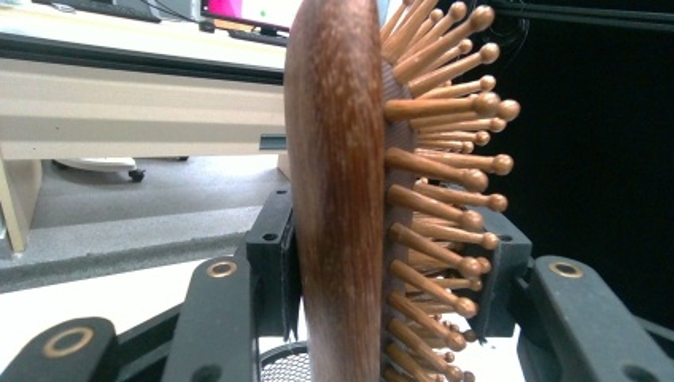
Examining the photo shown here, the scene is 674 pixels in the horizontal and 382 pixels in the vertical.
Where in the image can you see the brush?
(342, 198)

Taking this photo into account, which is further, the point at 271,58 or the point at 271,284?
the point at 271,58

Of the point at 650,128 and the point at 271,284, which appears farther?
the point at 650,128

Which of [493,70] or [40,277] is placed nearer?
[40,277]

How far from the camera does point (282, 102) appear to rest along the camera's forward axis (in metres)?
1.344

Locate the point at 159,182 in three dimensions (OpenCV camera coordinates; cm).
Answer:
(-86.0, -4.0, 167.2)

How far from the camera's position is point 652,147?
35.64 inches

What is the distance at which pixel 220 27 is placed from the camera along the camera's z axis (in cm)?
140.1

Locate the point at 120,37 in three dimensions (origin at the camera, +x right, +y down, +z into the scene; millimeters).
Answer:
(-609, -431, 961)

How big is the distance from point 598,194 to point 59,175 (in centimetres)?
211.3

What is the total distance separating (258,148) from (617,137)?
1.202 m

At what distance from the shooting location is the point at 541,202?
120.0cm

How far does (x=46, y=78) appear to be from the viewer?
3.157 feet

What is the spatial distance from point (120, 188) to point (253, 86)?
0.826 meters

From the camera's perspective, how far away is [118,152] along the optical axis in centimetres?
115.3

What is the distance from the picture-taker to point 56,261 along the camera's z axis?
1092 mm

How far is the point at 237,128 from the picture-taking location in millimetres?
1313

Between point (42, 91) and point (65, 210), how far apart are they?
0.549 meters
